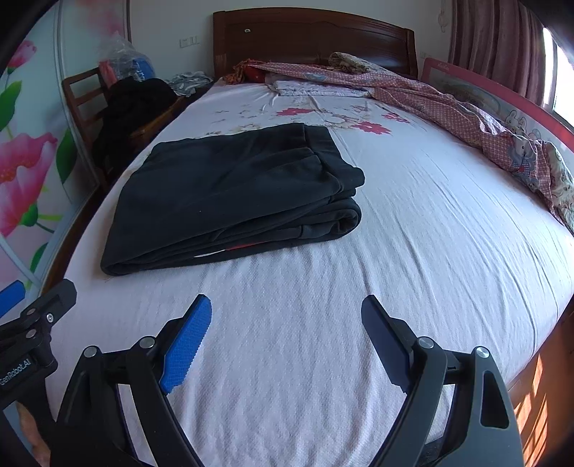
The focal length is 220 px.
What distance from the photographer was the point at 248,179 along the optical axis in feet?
0.789

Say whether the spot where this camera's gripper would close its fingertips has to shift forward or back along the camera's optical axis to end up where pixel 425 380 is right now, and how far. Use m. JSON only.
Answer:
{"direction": "back", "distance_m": 0.080}

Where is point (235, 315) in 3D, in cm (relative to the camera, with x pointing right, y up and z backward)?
(-4.5, -6.5, -18.5)

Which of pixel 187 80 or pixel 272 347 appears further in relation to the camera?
pixel 187 80

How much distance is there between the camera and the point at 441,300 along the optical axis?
0.189 meters

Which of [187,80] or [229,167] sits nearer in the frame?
[229,167]

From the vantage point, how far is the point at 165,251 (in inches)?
7.53

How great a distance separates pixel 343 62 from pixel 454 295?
1.582 meters

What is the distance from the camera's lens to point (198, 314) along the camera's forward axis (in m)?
0.096

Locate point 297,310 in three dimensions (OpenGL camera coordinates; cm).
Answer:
(0.9, -6.0, -19.0)

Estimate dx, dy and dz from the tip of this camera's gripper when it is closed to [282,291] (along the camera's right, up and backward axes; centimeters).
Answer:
(-0.5, -0.9, -7.2)

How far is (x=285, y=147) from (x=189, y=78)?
5.310 ft

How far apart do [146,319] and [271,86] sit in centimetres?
116.5

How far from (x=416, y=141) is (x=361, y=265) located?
1.537 ft

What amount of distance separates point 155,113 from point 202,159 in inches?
33.89

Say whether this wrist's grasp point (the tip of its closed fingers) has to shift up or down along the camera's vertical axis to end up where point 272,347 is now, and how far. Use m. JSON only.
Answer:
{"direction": "down", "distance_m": 0.050}

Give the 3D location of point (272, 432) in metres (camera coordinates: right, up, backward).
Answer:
(-0.011, -0.141, -0.120)

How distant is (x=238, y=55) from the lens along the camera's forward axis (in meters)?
1.231

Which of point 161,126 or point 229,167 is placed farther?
point 161,126

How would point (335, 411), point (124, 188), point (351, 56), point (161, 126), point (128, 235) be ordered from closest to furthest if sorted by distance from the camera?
1. point (335, 411)
2. point (128, 235)
3. point (124, 188)
4. point (161, 126)
5. point (351, 56)

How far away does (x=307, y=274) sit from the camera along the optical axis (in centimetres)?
21.3

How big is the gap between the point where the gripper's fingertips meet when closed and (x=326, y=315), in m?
0.071

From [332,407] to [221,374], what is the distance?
0.299 ft

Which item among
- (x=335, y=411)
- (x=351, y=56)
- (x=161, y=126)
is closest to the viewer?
(x=335, y=411)

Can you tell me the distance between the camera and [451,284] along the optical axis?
0.657 feet

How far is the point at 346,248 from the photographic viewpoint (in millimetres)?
236

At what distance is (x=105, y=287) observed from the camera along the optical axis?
0.193 metres
